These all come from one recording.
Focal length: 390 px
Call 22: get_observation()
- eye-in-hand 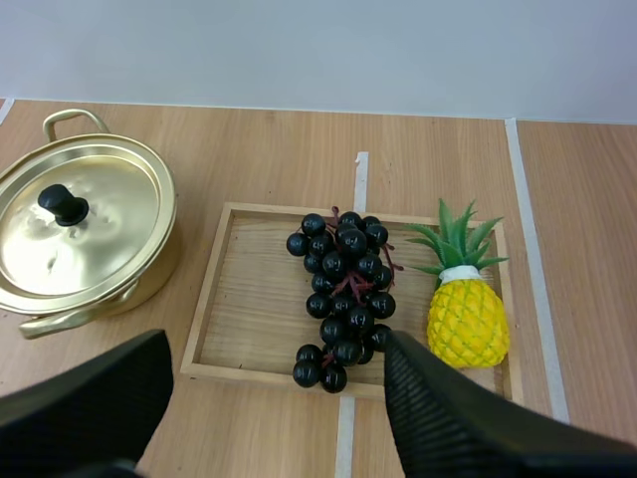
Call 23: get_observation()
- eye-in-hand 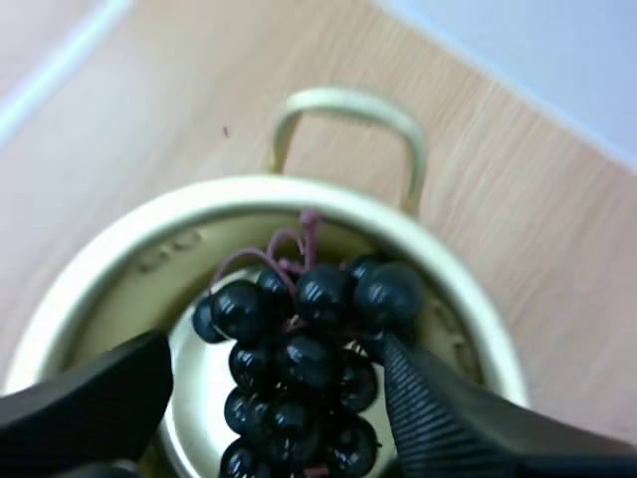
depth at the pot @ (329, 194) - 15.8 centimetres
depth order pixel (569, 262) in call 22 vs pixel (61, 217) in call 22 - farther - pixel (569, 262) in call 22
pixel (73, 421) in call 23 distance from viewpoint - 7.4 centimetres
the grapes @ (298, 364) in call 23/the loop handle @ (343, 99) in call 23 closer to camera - the grapes
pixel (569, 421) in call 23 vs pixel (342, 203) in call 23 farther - pixel (569, 421) in call 23
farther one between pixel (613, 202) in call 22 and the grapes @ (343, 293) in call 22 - pixel (613, 202) in call 22
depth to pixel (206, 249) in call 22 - 38.0 centimetres
